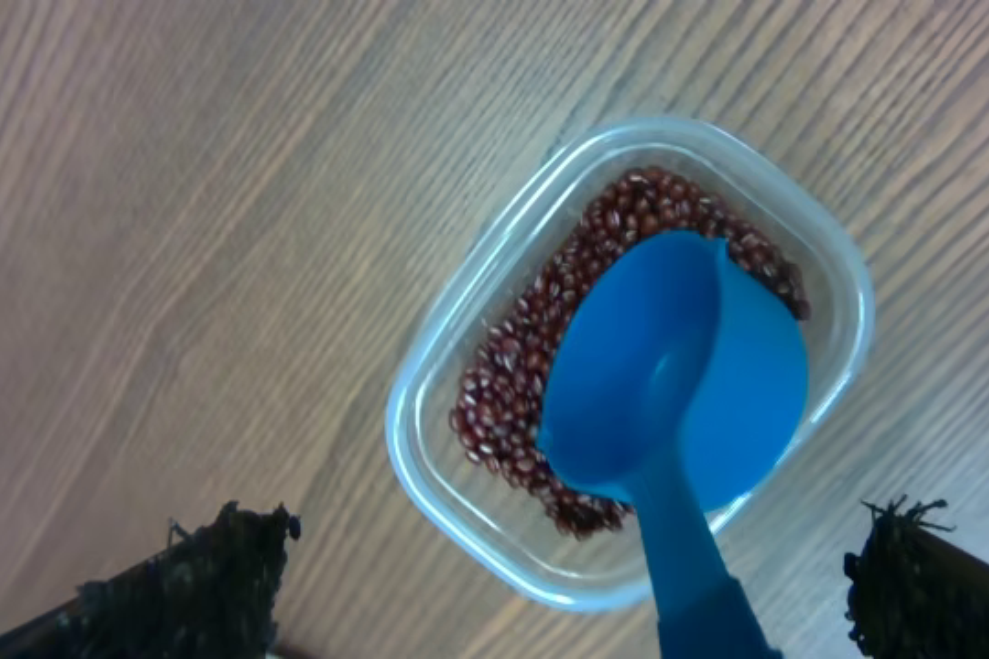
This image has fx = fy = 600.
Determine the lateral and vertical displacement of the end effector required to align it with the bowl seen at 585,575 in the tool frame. Right: 0.2 cm / down: 9.2 cm
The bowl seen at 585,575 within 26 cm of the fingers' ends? Yes
